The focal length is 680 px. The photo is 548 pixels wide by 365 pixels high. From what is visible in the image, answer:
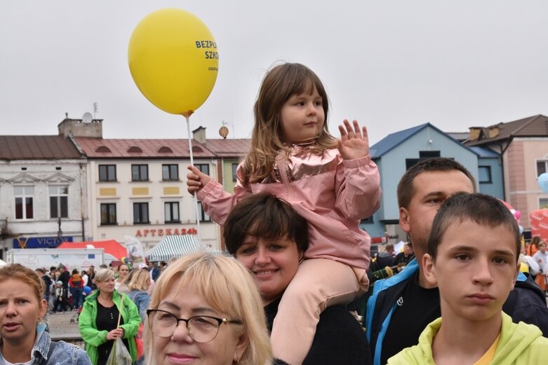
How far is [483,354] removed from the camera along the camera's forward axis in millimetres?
2334

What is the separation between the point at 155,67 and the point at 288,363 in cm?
254

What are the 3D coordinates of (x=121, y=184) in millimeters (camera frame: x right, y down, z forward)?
(-10834, 150, 48562)

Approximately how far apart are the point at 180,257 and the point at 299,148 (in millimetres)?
1200

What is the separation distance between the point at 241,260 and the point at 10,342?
1762 millimetres

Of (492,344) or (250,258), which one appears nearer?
(492,344)

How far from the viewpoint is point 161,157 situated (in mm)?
49156

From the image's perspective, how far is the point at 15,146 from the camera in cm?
4803

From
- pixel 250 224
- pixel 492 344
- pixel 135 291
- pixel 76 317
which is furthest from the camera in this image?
pixel 76 317

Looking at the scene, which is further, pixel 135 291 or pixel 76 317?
pixel 76 317

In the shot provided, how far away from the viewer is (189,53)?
15.1 ft

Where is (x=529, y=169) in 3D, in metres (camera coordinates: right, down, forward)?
(17.10, -0.89, 45.69)

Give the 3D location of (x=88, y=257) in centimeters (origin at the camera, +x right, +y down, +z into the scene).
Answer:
(-788, 320, 2905)

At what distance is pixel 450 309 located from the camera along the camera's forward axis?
7.77 ft

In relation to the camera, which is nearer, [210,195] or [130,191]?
[210,195]

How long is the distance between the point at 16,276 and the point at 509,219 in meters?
2.92

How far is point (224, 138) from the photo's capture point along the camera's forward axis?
176ft

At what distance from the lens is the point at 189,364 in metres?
2.21

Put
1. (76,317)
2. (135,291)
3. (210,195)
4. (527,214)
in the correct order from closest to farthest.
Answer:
1. (210,195)
2. (135,291)
3. (76,317)
4. (527,214)

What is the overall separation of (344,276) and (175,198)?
154ft

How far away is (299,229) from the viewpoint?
3100 millimetres

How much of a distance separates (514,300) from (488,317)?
550 mm

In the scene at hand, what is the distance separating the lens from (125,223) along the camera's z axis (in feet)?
159
